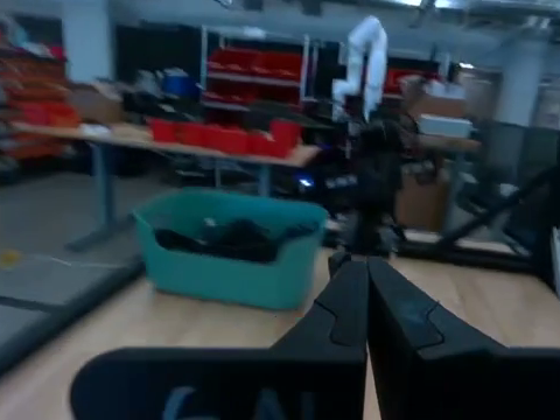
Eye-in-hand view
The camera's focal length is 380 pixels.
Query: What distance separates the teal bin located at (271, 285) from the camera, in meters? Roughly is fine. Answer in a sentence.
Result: From the viewpoint of this photo, the teal bin located at (271, 285) is 0.53 meters away.
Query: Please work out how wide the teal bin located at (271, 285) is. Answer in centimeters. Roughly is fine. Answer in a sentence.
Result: For the teal bin located at (271, 285), the width is 25 centimeters.
